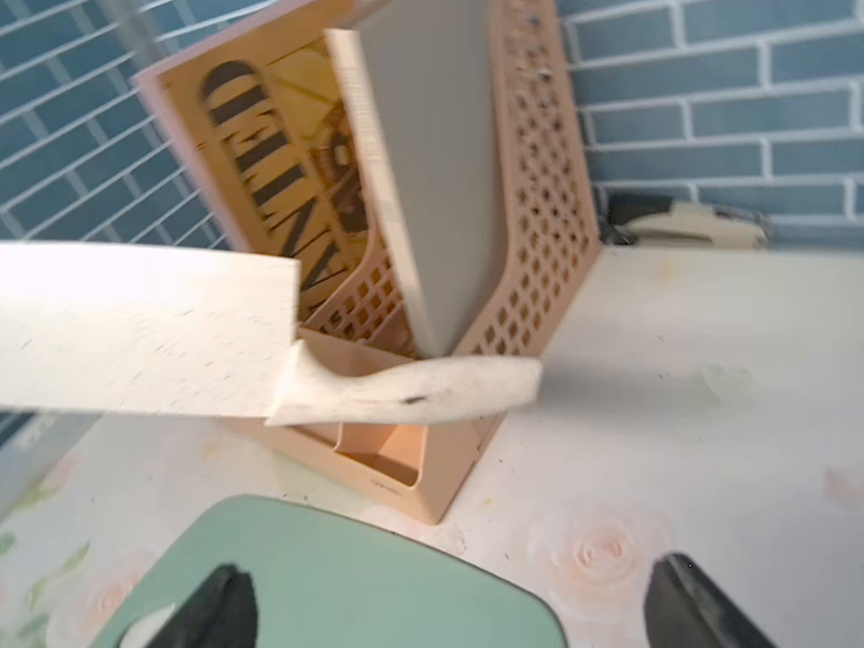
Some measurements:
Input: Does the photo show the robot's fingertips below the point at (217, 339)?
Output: Yes
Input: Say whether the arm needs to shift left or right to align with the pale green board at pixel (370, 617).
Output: Left
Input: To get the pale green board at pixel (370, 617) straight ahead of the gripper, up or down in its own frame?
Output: Down
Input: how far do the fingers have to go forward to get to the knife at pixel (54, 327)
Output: 14.4 centimetres
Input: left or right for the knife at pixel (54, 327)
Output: Left
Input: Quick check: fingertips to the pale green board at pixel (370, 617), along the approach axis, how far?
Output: 16.9 centimetres
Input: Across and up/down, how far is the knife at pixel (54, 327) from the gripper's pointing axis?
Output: Left by 16.6 centimetres; down by 5.1 centimetres
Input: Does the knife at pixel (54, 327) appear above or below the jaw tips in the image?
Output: Above
